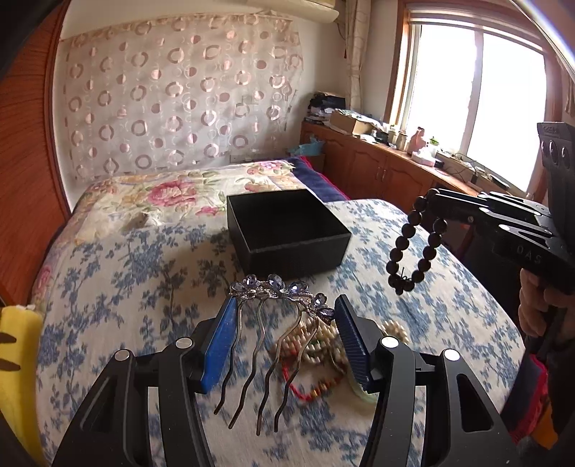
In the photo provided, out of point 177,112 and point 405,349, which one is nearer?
point 405,349

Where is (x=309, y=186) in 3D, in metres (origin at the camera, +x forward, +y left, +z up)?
(1.216, -0.124, 0.326)

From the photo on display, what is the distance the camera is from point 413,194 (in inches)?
48.79

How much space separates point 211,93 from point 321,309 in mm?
2065

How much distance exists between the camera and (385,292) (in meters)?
0.266

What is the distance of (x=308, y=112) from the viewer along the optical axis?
2.034m

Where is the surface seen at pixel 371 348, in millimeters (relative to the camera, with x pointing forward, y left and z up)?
(75, -33, -41)

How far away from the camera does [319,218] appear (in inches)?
12.48

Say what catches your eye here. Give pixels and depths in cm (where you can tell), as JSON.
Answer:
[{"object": "bracelet", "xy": [413, 248]}, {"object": "metal hair comb", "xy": [275, 288], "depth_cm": 13.2}, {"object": "yellow plush", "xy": [18, 359]}, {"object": "blue floral bedspread", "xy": [144, 280], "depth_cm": 23.2}, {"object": "open black box", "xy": [288, 230], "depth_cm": 34.6}]

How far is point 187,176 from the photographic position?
44.95 inches

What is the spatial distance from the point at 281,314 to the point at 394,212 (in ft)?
1.192

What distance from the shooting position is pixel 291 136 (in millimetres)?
2108

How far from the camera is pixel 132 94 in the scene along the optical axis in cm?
116.9

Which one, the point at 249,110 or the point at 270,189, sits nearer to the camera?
the point at 270,189

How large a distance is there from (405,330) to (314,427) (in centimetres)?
15.4

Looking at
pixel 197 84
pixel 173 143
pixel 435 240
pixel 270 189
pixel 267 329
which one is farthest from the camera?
pixel 173 143

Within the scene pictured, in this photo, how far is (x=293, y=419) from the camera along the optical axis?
0.464ft

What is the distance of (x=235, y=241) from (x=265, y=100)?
79.13 inches
